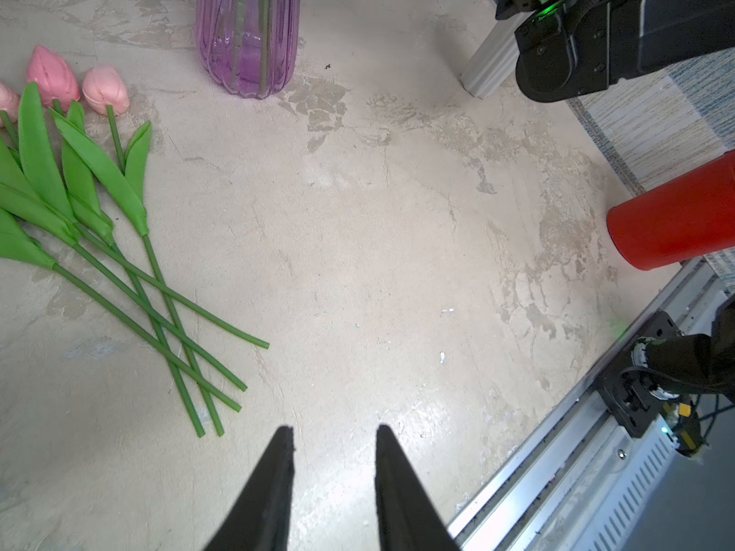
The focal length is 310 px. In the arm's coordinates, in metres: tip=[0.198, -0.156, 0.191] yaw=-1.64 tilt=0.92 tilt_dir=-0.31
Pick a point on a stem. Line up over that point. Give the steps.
Stem: pixel (68, 276)
Spot straight below the gripper: (272, 422)
Gap right in the image ≈ -0.164 m
Gap up in the image ≈ 0.097 m
Image right, in the arm's axes = (cos(yaw), sin(yaw)) = (cos(-1.64), sin(-1.64)) = (-0.069, -0.998)
Image up, in the arm's axes = (-sin(yaw), cos(yaw)) = (0.998, -0.069)
Move = gap right * image right + gap up * image up = -0.164 * (-0.069, -0.998) + 0.097 * (0.998, -0.069) = (0.108, 0.157) m
Goal = tip + move = (0.198, -0.156) + (0.108, 0.157) = (0.306, 0.001) m
Length of the move = sqrt(0.108^2 + 0.157^2) = 0.191 m
Lined up before moving (within 0.02 m)? 0.191 >= 0.02, so no
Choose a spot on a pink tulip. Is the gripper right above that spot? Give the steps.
Pink tulip: pixel (50, 71)
Spot straight below the gripper: (272, 422)
Gap right in the image ≈ -0.207 m
Gap up in the image ≈ 0.249 m
Image right, in the arm's axes = (cos(yaw), sin(yaw)) = (cos(-1.64), sin(-1.64)) = (-0.069, -0.998)
Image up, in the arm's axes = (-sin(yaw), cos(yaw)) = (0.998, -0.069)
Move = gap right * image right + gap up * image up = -0.207 * (-0.069, -0.998) + 0.249 * (0.998, -0.069) = (0.263, 0.189) m
Goal = tip + move = (0.198, -0.156) + (0.263, 0.189) = (0.461, 0.033) m
Length of the move = sqrt(0.263^2 + 0.189^2) = 0.324 m
Lined up (within 0.02 m)? 0.324 >= 0.02, so no
